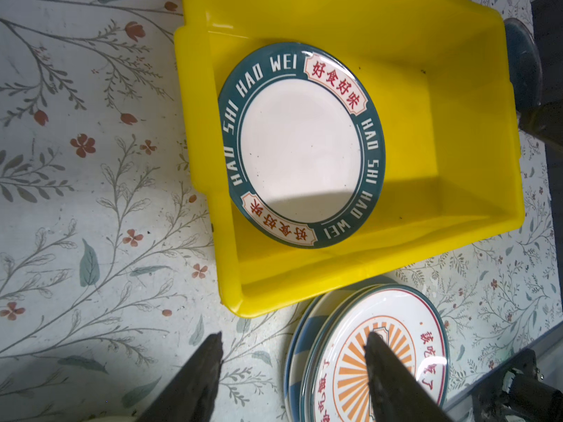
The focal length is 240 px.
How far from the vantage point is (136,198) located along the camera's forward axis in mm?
213

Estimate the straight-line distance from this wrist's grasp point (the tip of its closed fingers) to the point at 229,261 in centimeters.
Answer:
6.4

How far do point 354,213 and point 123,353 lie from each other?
0.250 meters

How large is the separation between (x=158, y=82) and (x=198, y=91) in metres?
0.113

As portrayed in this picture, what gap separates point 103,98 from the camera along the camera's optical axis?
0.676 feet

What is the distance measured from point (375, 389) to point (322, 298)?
7.20 inches

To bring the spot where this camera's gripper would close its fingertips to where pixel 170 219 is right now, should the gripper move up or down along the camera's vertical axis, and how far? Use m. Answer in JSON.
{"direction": "up", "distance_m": 0.044}

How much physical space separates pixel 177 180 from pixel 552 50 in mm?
858

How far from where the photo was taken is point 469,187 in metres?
0.320

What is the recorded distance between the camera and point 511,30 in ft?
1.158

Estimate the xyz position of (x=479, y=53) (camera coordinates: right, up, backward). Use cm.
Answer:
(25.4, 18.8, -29.2)

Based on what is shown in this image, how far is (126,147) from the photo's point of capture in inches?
8.31

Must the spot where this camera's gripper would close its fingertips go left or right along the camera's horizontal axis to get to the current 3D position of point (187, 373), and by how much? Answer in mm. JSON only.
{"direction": "left", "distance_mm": 32}

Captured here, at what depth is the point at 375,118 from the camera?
27.7cm

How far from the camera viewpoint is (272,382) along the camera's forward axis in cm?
25.3

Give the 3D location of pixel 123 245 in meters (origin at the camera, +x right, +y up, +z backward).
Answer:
(-0.133, -0.028, -0.208)

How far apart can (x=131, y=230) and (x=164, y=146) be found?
2.98 inches

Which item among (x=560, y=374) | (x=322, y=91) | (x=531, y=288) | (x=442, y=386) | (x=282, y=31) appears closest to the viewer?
(x=282, y=31)

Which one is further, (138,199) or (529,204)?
(529,204)

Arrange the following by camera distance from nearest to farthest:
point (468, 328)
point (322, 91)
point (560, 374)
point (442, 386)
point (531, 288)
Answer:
point (322, 91) → point (442, 386) → point (468, 328) → point (531, 288) → point (560, 374)

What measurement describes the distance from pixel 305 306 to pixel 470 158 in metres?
0.293

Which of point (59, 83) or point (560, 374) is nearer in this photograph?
point (59, 83)

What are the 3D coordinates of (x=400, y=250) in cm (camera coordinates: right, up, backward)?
(10.5, -3.3, -20.4)

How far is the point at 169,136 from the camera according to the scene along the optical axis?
0.223 meters

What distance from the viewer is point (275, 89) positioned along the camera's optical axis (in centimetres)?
24.3

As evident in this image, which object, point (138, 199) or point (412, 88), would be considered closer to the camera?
point (138, 199)

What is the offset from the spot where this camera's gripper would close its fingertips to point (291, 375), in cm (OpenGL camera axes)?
(0.8, -10.6, -14.8)
